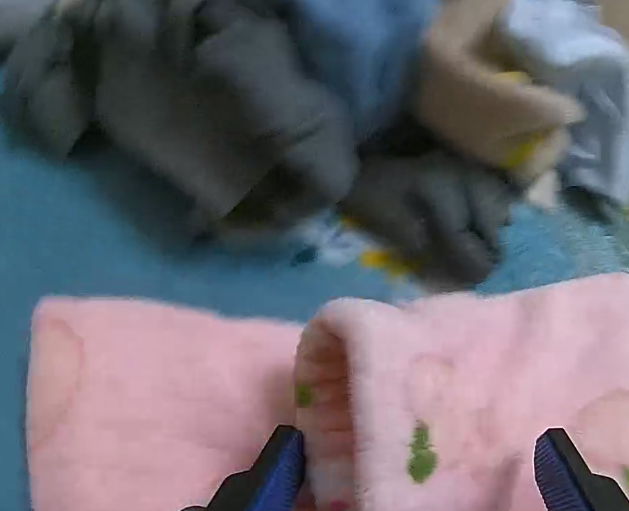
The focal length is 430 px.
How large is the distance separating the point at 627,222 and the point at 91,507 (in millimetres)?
508

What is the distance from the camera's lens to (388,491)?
0.288ft

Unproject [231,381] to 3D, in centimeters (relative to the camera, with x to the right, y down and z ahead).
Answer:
(-2.7, 3.8, 12.9)

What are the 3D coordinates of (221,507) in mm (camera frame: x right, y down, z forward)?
(-22, 50, 77)

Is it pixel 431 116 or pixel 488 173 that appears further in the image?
pixel 488 173

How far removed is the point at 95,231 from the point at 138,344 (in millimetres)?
91

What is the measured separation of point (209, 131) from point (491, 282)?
0.185 meters

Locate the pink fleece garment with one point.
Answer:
(478,456)

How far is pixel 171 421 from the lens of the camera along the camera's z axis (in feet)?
0.381

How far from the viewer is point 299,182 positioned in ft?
0.612

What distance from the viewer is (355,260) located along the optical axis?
0.752 feet

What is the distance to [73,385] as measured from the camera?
112mm

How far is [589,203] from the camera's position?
362 mm

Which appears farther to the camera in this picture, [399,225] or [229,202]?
[399,225]

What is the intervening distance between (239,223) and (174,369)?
0.317 ft

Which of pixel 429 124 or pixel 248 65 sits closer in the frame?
pixel 248 65

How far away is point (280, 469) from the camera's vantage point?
92 mm

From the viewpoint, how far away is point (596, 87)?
0.284m
